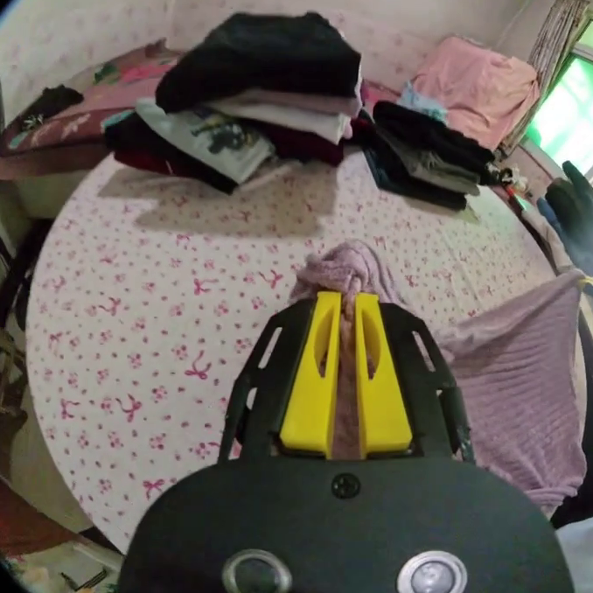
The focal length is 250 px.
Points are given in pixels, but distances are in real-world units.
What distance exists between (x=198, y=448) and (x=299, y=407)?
235mm

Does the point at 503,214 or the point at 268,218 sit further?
the point at 503,214

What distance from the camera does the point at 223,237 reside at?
38.3 centimetres

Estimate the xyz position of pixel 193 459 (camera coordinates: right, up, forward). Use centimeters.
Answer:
(-11.9, -17.2, 22.4)

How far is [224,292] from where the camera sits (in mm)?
334

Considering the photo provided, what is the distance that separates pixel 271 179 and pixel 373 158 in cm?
30.7

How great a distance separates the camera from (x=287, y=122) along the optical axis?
0.386 metres

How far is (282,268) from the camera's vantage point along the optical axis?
36.8 centimetres

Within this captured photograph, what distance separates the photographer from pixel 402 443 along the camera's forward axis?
0.184ft

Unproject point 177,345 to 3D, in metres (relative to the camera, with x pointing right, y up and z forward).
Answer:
(-0.149, -0.059, 0.288)

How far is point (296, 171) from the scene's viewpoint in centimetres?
51.0

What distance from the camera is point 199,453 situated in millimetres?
229

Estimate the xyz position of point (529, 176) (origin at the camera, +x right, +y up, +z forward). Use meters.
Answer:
(1.610, 0.890, 1.095)

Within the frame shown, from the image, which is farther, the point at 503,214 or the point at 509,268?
the point at 503,214

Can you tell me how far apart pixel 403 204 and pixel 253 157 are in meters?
0.353

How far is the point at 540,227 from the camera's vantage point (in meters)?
0.593

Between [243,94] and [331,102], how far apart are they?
0.153m

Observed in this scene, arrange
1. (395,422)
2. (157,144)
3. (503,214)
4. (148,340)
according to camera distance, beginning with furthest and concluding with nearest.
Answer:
(503,214) > (157,144) > (148,340) > (395,422)

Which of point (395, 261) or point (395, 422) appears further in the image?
point (395, 261)

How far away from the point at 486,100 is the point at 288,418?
2223mm

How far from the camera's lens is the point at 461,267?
1.452 ft

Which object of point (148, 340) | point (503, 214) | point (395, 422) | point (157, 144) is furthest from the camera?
point (503, 214)

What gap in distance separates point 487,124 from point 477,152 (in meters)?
1.512
